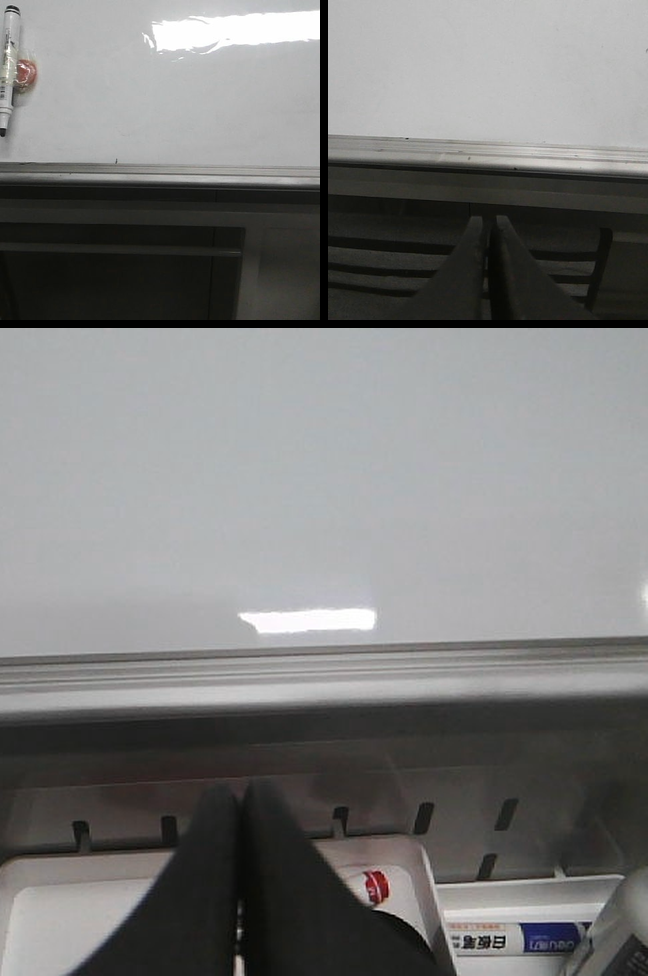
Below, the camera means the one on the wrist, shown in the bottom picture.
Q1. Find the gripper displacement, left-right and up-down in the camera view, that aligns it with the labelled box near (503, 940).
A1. Right: 13.1 centimeters and down: 18.5 centimeters.

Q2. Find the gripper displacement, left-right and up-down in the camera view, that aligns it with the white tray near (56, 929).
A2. Left: 8.2 centimeters and down: 15.6 centimeters.

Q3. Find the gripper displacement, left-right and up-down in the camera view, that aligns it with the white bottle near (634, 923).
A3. Right: 15.8 centimeters and down: 12.9 centimeters.

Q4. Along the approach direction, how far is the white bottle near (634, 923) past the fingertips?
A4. 11.9 centimeters.

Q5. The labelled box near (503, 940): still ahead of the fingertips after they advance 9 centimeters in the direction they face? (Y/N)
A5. Y.

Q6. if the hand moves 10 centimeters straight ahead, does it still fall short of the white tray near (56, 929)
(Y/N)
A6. Y.

